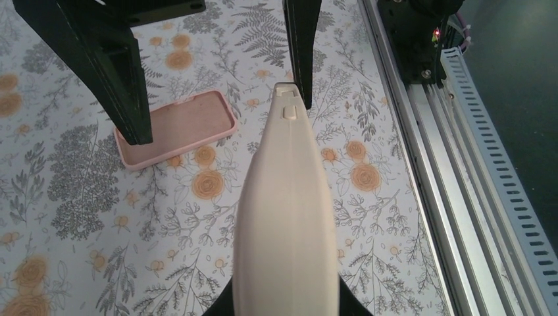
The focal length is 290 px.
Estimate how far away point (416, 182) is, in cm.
37.7
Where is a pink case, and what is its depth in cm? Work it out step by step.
Pixel: (194, 121)
Edge pixels: (118, 150), (230, 107)
Size in the image = √((230 − 118)² + (150 − 107)²) = 120 px
Actual size ≈ 15.6 cm
Distance = focal length × actual size / size in the image = 290 × 15.6 / 120 = 37.7 cm
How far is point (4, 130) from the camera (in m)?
0.37
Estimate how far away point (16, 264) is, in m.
0.30
